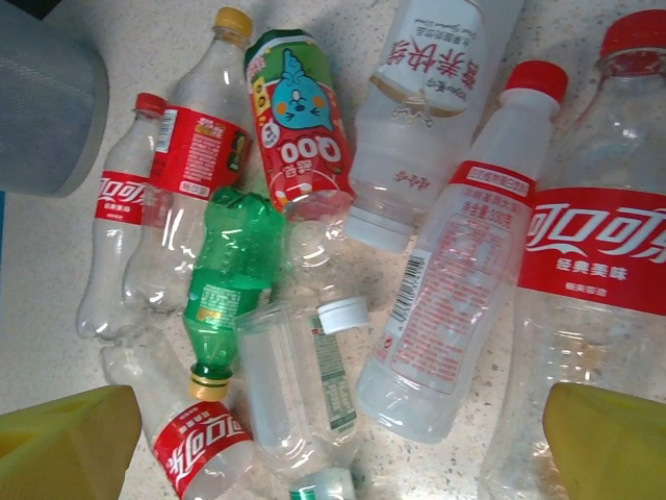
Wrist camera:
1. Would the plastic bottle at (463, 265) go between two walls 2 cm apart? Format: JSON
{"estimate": false}
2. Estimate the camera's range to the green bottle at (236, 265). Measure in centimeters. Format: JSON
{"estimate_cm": 28.9}
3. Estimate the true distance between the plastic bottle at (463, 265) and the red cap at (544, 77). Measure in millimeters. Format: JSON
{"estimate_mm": 106}
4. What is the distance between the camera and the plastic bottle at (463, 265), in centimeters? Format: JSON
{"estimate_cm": 19.5}
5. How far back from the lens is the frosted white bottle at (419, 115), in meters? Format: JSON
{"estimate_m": 0.205}
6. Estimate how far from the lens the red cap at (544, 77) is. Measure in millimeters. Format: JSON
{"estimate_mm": 206}
